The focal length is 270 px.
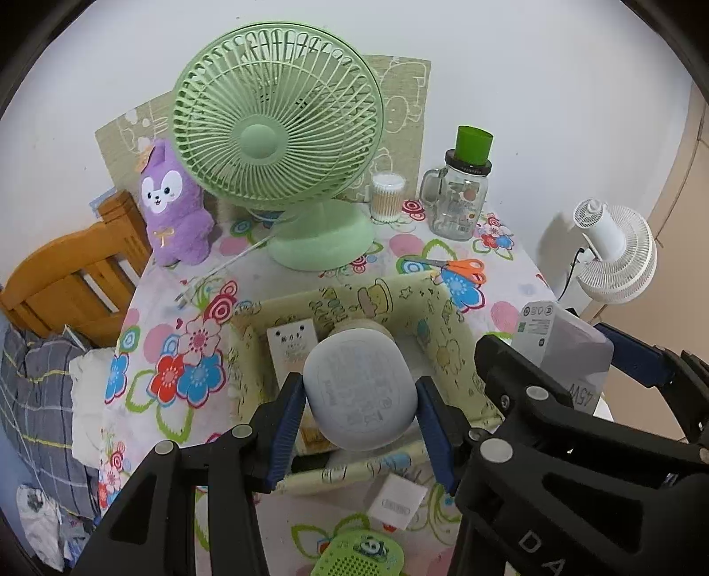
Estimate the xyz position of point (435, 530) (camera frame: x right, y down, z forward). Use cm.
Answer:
(7.5, 21.3, 19.1)

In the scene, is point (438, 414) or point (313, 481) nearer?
point (438, 414)

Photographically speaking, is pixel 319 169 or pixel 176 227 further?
pixel 176 227

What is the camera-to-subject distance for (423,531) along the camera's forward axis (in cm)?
19.2

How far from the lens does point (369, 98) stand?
183mm

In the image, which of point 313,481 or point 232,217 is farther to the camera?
point 232,217

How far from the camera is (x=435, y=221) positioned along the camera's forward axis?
16.53 inches

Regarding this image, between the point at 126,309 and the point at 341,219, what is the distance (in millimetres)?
638

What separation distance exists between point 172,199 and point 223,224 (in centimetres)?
14.9

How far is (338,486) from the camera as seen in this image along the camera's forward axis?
5.68 inches

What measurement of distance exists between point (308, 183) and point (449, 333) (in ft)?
0.642

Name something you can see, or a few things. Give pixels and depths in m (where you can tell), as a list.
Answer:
- green desk fan (277, 142): 0.196 m
- floral tablecloth (177, 355): 0.305 m
- yellow fabric bin (452, 337): 0.230 m
- wooden chair (75, 284)

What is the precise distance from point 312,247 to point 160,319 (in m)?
0.265

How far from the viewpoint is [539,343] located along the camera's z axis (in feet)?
0.320

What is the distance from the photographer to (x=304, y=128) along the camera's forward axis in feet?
0.619

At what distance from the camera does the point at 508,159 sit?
1.506 feet

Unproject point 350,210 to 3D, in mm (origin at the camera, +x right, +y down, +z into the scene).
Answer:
(-13, -170, 442)

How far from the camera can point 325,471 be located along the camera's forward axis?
15.3 centimetres
